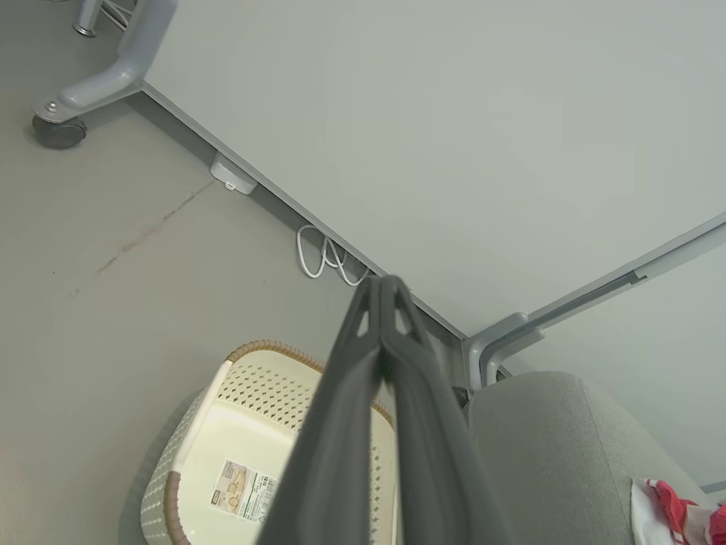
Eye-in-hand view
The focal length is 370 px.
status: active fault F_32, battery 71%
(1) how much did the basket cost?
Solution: Can't tell the basket's price from this image.
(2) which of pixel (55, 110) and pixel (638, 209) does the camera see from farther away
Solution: pixel (638, 209)
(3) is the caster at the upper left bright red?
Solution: No, that caster is dark grey.
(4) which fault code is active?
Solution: The active fault code is F_32.
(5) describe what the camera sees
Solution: A dark gripper points down at a cream plastic basket on a grey floor, with a white panel on a wheeled frame behind it and a grey upholstered piece with red and white fabric on the right.
